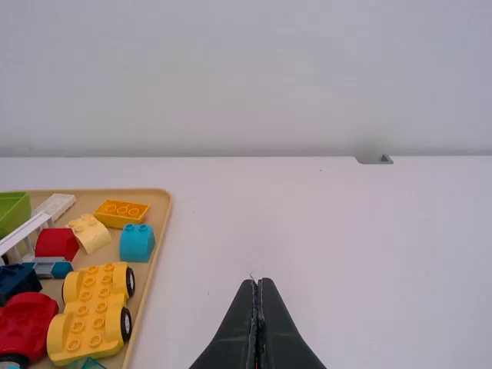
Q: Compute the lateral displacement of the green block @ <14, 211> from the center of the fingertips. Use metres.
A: left 0.281 m
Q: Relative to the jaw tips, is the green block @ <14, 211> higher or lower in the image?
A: higher
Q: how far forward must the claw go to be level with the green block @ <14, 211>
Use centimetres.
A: approximately 23.1 cm
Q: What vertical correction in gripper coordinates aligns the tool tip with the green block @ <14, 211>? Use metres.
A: down 0.107 m
